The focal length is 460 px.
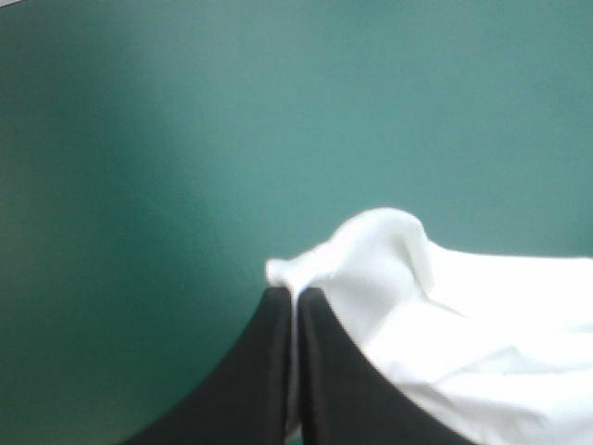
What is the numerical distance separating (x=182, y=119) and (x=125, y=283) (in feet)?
0.467

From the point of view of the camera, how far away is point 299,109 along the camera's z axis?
15.62 inches

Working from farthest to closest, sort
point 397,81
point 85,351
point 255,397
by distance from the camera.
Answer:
1. point 397,81
2. point 85,351
3. point 255,397

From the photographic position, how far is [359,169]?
1.249ft

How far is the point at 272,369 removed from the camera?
7.9cm

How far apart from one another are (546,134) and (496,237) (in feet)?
0.349

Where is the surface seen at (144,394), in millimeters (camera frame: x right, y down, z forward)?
(-103, 136, 321)

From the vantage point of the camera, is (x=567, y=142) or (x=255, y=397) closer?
(x=255, y=397)

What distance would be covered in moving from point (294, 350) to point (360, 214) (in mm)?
255

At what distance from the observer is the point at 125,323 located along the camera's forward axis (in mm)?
337

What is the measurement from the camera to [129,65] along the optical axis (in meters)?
0.406

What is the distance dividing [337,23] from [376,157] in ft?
0.447

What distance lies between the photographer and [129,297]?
0.343m

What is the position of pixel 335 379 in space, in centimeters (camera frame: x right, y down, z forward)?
(0.7, 3.0, 7.6)

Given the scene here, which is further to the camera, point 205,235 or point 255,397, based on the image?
point 205,235

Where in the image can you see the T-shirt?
(371, 249)

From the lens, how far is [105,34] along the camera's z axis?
0.415 metres

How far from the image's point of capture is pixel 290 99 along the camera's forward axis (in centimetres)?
39.9
